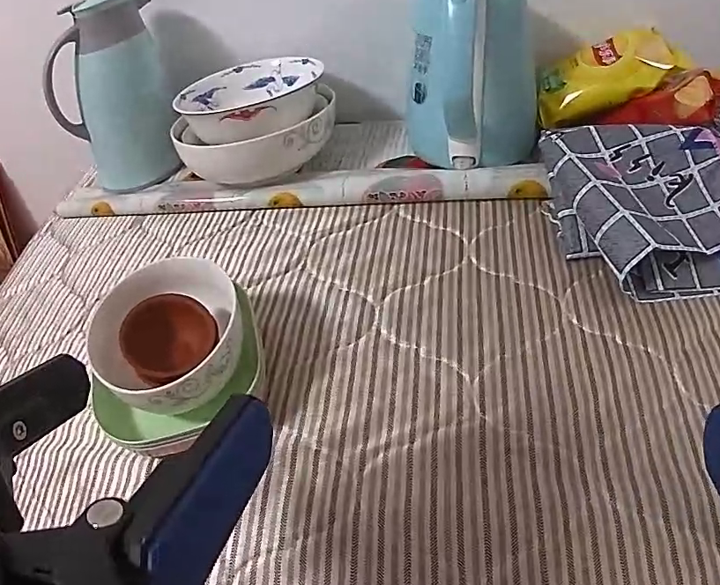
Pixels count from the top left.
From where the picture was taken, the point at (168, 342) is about 38cm away.
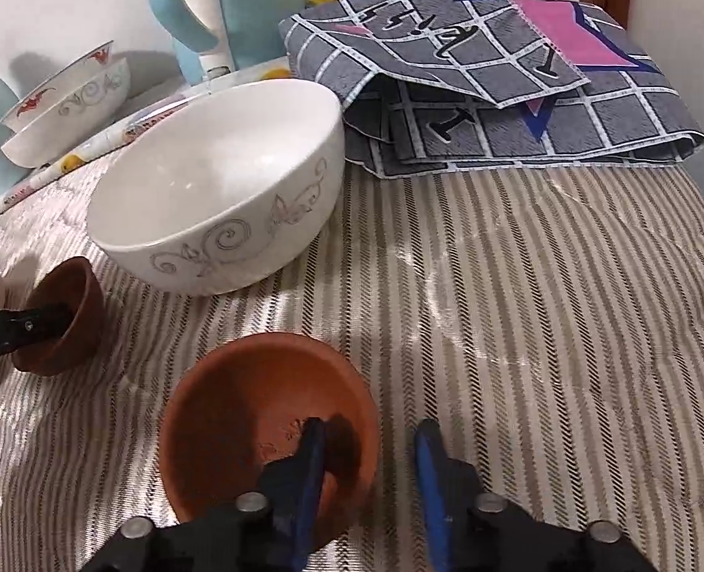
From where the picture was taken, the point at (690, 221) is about 16cm away.
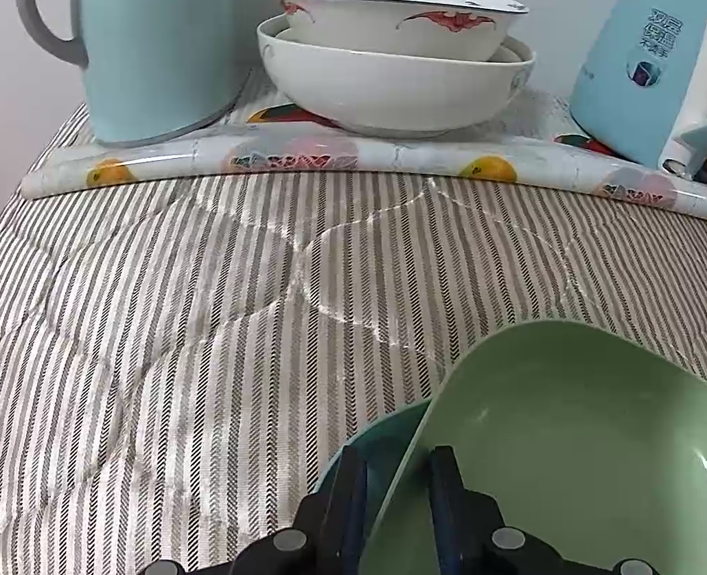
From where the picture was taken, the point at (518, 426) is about 13cm away.
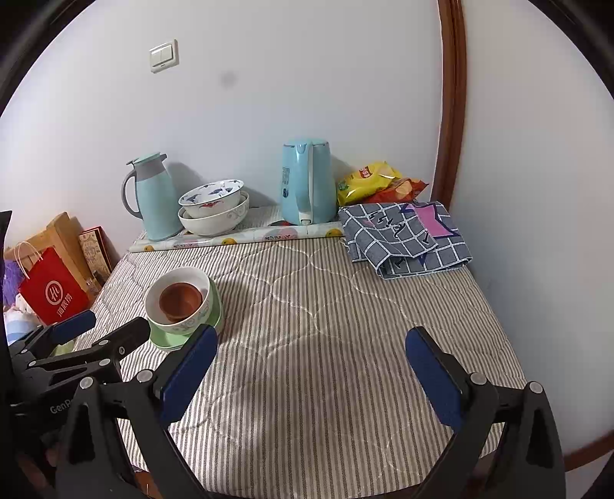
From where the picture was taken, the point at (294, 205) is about 54cm away.
